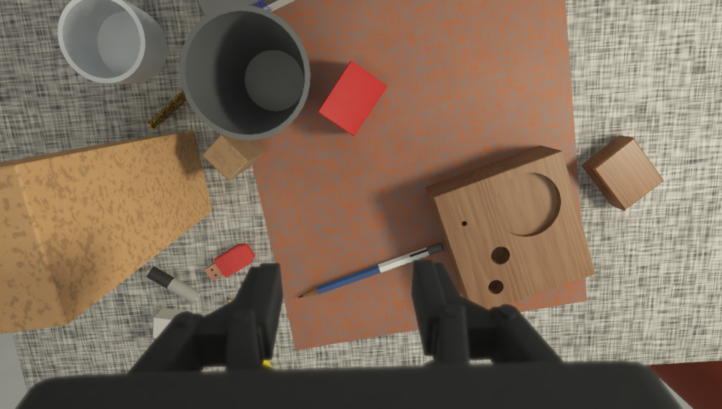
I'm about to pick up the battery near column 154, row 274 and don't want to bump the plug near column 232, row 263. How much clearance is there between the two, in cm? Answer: 1.6 cm
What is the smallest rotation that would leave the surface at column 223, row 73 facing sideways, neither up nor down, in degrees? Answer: 7 degrees
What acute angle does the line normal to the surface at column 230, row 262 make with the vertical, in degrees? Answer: 0 degrees
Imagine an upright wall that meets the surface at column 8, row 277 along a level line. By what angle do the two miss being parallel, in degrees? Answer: 90 degrees
